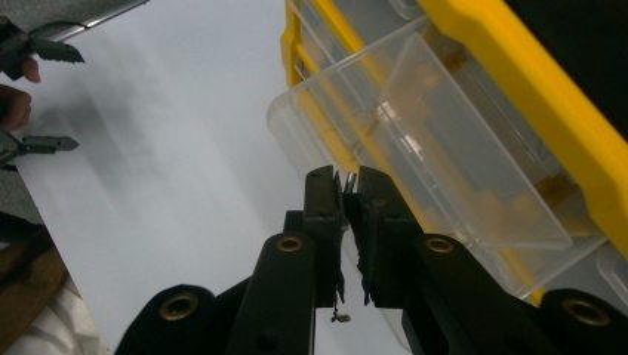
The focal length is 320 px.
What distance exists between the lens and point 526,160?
0.752ft

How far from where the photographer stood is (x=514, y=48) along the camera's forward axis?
0.393 ft

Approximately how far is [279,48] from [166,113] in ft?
0.603

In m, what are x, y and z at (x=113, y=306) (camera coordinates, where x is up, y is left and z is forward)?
(-0.158, 0.243, 0.388)

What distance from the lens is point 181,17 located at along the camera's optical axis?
0.474 m

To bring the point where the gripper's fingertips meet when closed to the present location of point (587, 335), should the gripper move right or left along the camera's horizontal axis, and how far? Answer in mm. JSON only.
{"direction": "right", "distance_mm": 35}

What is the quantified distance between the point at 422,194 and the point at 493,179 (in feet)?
0.398

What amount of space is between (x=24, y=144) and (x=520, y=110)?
397 millimetres

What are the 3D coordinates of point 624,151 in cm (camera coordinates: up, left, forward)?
(0.9, -10.8, 11.1)

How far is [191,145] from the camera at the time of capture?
433 mm

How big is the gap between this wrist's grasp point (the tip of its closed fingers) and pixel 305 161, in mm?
25

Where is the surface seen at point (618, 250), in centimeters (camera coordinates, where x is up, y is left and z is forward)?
(-2.9, -12.1, 12.7)

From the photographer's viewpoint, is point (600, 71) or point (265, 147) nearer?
point (600, 71)

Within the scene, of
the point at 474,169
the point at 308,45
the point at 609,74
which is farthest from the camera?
the point at 308,45

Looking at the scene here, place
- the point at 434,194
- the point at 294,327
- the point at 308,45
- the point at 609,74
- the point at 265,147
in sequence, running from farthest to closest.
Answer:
the point at 265,147
the point at 308,45
the point at 434,194
the point at 609,74
the point at 294,327

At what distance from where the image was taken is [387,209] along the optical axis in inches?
3.18

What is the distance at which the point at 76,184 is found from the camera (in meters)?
0.417

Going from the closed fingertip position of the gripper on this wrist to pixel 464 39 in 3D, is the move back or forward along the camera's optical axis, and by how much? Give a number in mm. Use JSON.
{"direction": "forward", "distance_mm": 22}

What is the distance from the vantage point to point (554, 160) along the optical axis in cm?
21.1

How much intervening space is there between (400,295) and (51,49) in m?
0.409

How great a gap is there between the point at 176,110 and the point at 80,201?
0.170 m

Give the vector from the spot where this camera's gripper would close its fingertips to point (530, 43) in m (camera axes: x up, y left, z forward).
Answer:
(0.056, -0.072, 0.007)

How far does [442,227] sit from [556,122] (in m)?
0.169

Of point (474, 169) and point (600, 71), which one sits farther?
point (474, 169)

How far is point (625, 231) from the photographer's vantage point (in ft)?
0.373

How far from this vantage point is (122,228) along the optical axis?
40.7 cm

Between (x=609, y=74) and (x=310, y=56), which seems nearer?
(x=609, y=74)
